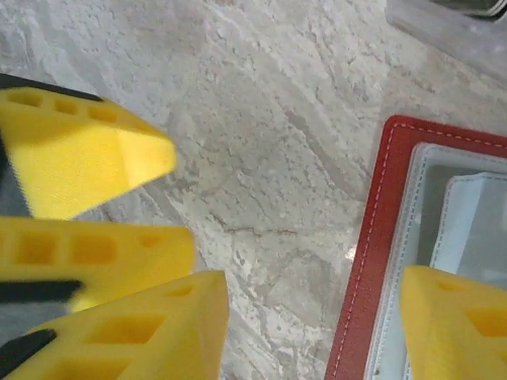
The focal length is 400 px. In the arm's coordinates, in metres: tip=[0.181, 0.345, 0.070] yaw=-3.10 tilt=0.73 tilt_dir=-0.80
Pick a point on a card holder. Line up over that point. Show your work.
Card holder: pixel (382, 218)
Going straight down, the gripper lands at: (389, 248)
Error right in the picture: about -0.004 m
Error up in the picture: about 0.011 m
Picture right, in the arm's axes = (cos(yaw), sin(yaw)) = (cos(-3.10), sin(-3.10)) = (-0.999, -0.042)
Picture up, in the arm's axes = (-sin(yaw), cos(yaw)) = (0.042, -0.999)
Move = error right * picture right + error up * picture up = -0.004 * (-0.999, -0.042) + 0.011 * (0.042, -0.999) = (0.004, -0.011) m
Goal = tip + move = (0.181, 0.345) + (0.004, -0.011) = (0.185, 0.334) m
Length of the move = sqrt(0.004^2 + (-0.011)^2) = 0.012 m
Lined up already (within 0.02 m)? 0.012 < 0.02, so yes
